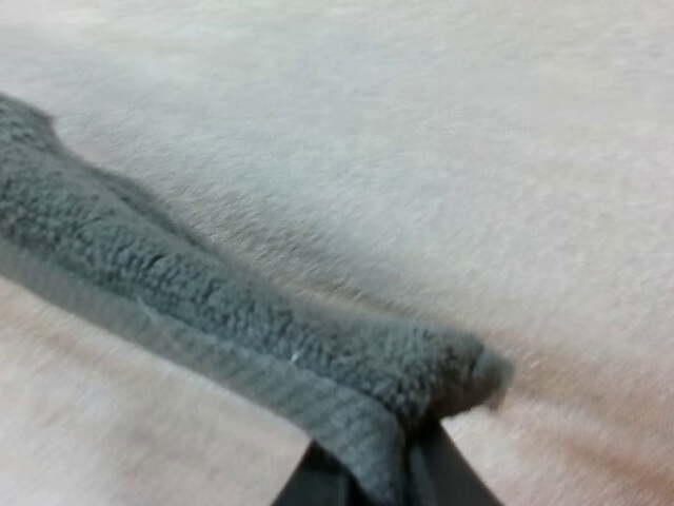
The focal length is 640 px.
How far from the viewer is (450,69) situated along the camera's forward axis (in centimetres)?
45.5

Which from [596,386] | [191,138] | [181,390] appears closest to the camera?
[596,386]

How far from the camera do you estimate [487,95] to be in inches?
17.39

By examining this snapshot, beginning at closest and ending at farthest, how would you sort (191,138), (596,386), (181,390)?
(596,386), (181,390), (191,138)

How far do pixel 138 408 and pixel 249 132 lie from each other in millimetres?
214

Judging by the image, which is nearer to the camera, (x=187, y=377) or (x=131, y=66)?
(x=187, y=377)

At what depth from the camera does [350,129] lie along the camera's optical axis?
1.514ft

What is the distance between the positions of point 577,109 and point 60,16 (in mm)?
444

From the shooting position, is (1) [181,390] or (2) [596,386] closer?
(2) [596,386]

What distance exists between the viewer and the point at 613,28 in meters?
0.433

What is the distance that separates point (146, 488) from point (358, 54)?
0.338 metres

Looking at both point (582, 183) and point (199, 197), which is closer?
point (582, 183)

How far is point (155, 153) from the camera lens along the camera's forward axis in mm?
500

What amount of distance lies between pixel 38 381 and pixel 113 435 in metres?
0.076

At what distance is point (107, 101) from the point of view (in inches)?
20.74

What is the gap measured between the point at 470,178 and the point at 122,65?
1.005 feet

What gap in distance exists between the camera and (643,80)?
1.368ft

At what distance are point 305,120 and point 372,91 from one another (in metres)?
0.053

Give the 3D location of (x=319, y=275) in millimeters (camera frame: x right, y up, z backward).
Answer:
(-17, -9, -435)

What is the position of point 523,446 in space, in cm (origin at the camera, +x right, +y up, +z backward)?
(10.3, -10.6, -37.1)

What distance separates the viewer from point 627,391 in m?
0.366

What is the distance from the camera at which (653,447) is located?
0.354 m

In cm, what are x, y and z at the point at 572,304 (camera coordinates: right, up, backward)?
(13.7, -2.5, -38.7)
